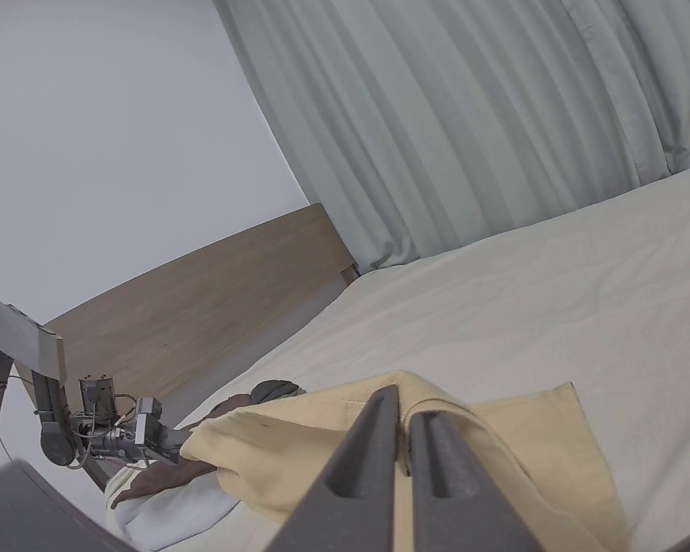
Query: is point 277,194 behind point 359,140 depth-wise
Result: yep
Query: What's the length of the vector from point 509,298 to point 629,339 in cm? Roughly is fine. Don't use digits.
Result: thirty centimetres
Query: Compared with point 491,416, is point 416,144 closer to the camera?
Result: nope
